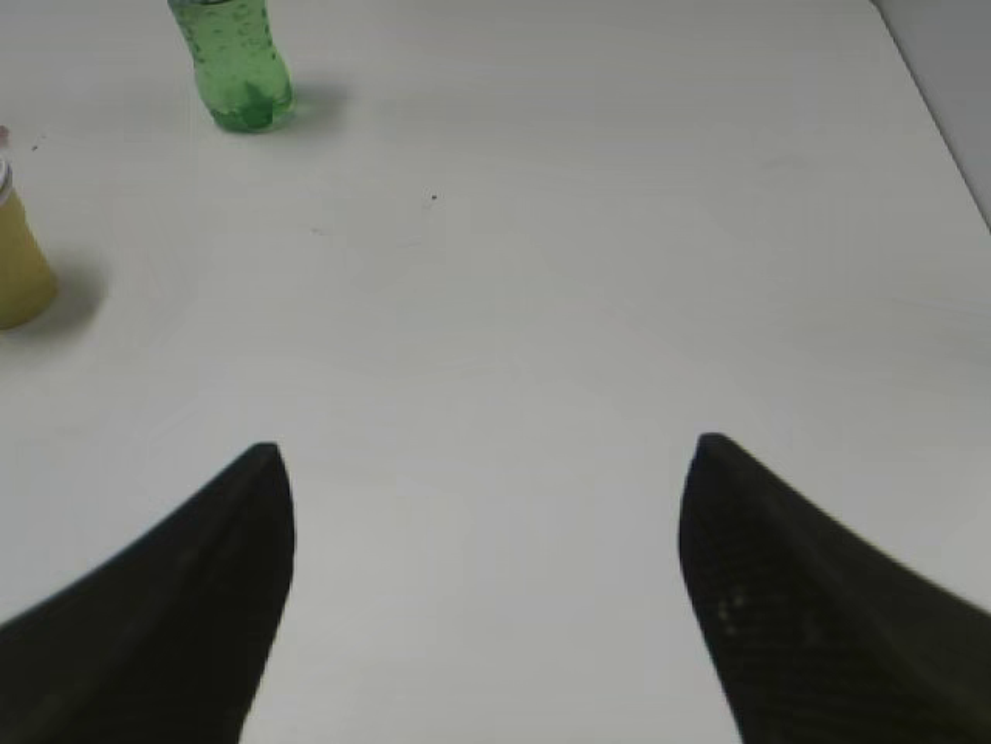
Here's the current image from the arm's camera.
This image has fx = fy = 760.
end effector lateral offset to the green soda bottle at [242, 76] (centimetres):
left by 15
remaining fingertip advance to the green soda bottle at [242, 76] (centimetres):
41
Up or down in image to aim the fingers at the green soda bottle at [242, 76]:
up
